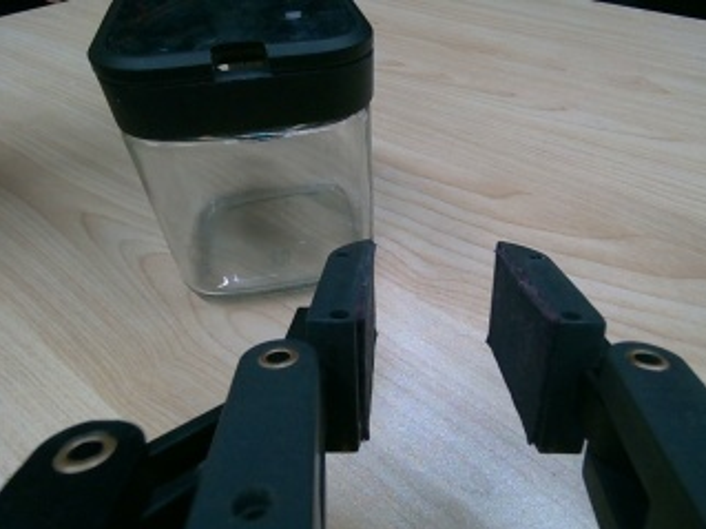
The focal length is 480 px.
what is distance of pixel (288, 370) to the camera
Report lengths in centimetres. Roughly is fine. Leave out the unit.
7
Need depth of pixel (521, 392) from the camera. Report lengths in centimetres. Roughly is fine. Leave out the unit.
8
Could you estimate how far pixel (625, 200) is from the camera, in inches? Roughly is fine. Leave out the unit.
8
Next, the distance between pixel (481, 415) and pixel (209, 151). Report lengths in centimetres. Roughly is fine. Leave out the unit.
11
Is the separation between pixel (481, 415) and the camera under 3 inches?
No
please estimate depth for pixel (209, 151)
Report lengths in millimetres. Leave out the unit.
136
